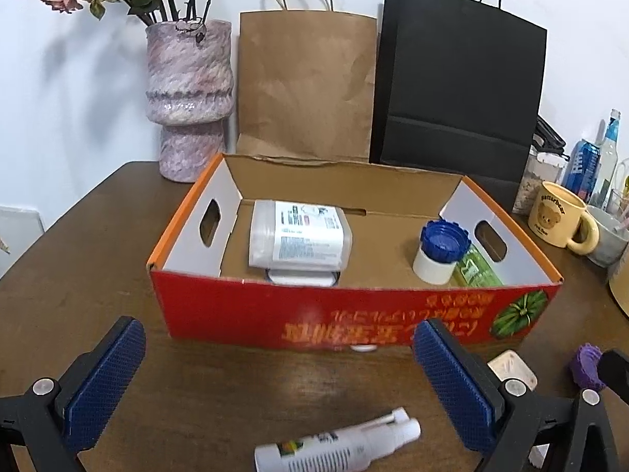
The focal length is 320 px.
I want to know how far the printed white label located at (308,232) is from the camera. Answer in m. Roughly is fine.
about 0.25 meters
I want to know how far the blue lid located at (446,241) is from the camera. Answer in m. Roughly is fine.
about 0.29 meters
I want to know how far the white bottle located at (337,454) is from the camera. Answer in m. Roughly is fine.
about 0.13 meters
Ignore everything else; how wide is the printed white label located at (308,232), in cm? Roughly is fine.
about 6 centimeters
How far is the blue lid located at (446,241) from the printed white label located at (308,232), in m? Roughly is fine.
about 0.15 meters
